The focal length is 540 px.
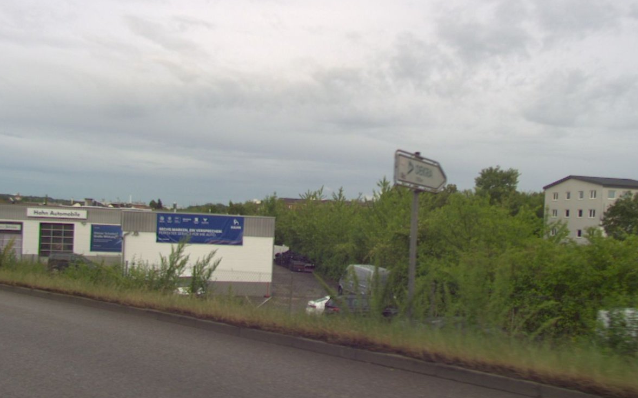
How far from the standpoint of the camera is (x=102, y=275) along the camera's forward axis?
12541 mm

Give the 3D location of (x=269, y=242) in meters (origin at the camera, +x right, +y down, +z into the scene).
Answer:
(-3.55, 3.08, 38.68)

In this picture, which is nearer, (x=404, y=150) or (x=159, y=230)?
(x=404, y=150)

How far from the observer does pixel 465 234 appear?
1287 inches

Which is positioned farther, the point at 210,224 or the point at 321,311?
the point at 210,224

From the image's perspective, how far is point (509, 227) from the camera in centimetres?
3204

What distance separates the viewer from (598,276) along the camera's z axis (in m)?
17.1

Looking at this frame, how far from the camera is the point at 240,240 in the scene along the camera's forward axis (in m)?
38.1

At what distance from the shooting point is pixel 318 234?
57.4m

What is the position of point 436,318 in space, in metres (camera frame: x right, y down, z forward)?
(5.92, 5.86, 27.18)

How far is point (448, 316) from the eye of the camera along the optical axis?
26.0 meters

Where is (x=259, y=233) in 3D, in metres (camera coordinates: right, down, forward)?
(-4.22, 2.39, 38.48)

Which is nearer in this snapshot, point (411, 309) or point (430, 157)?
point (430, 157)

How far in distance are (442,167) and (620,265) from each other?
487 inches

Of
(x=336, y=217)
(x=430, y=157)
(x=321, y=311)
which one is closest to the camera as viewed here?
(x=430, y=157)

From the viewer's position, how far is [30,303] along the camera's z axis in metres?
10.7

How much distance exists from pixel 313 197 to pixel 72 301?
59.3 m

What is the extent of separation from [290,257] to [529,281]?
135 feet

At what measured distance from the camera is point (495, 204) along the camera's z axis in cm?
3222

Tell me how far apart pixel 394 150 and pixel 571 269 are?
1442cm

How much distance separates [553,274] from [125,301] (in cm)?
1526

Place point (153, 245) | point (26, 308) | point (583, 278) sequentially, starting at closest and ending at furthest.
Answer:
1. point (26, 308)
2. point (583, 278)
3. point (153, 245)

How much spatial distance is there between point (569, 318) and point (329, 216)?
4645 cm
